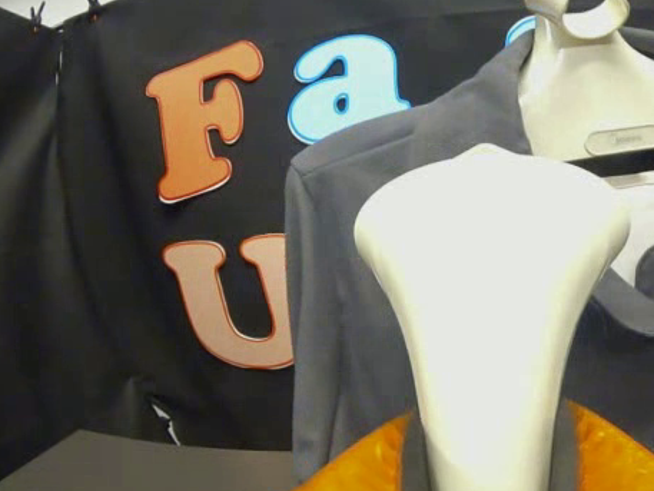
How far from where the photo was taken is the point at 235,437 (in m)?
1.077

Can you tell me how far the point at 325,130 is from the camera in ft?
2.836

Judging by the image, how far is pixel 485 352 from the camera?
0.111 meters

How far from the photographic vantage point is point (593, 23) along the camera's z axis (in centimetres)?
20.7

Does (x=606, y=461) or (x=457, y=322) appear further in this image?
(x=457, y=322)

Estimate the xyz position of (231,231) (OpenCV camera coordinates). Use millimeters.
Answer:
(-203, -30, 947)

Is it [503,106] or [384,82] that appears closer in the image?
[503,106]

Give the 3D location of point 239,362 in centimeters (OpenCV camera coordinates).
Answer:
(-21.4, 29.9, 100.7)

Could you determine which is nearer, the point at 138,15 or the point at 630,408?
the point at 630,408

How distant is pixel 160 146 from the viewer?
950 millimetres

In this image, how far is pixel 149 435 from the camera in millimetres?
1050

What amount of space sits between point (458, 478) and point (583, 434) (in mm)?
35

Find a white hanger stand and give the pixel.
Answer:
(597, 93)

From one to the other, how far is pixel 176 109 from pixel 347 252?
2.733ft

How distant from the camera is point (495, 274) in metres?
0.116

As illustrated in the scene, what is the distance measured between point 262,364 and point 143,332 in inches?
12.55

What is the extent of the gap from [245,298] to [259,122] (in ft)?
1.338

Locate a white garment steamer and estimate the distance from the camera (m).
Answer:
(487,317), 0.113 m

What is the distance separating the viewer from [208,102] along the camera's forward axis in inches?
35.82
